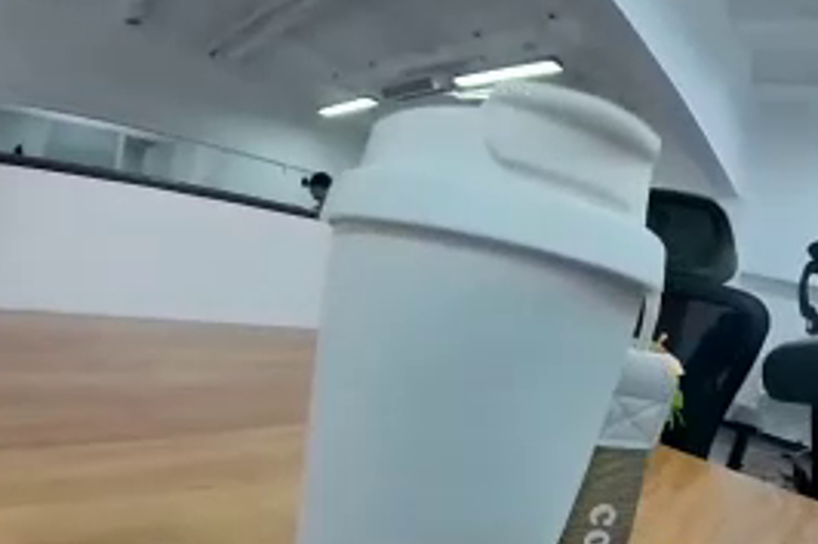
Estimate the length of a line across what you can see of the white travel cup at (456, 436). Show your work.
True size ≈ 6.7 cm
Endpoints: (311, 424), (593, 449)
Size in the image = √((593 - 311)² + (449 - 424)²) = 283 px
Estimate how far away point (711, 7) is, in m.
2.442
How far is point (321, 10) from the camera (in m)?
4.416
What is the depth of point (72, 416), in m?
0.333
